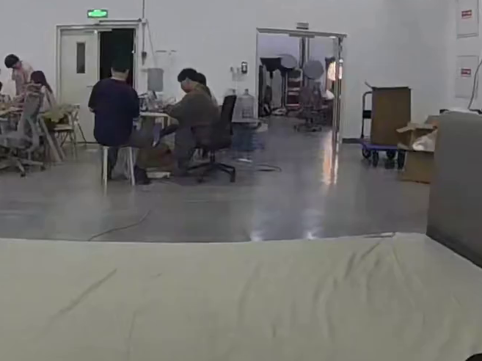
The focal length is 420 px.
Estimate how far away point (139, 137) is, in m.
4.326
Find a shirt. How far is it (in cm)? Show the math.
Location: (114, 100)
Endpoints: (109, 78), (121, 145)
Size in pixels = sqrt((121 - 109)^2 + (145 - 78)^2) = 68 px
Real size: about 69.0 cm
Distance from the camera = focal length * real size / size in pixels = 420 * 69.0 / 68 = 426.2 cm
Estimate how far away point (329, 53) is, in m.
7.567
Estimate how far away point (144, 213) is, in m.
3.515
